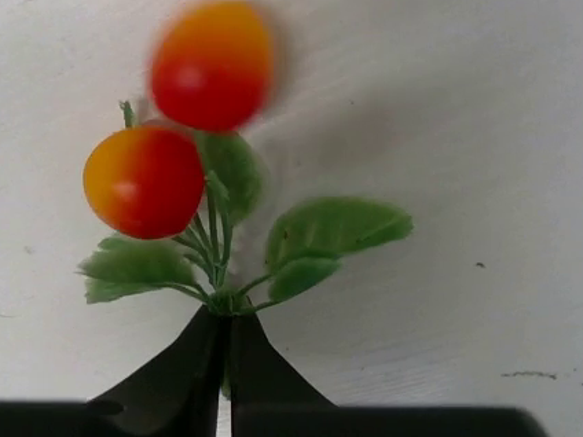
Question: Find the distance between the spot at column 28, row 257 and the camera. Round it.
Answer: Around 14 centimeters

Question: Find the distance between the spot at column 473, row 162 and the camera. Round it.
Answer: Around 13 centimeters

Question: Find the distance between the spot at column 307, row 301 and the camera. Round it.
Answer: Around 15 centimeters

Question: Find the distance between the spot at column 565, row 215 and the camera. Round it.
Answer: Around 13 centimeters

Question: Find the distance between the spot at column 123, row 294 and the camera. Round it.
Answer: Around 15 centimeters

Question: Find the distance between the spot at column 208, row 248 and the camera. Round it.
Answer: Around 14 centimeters

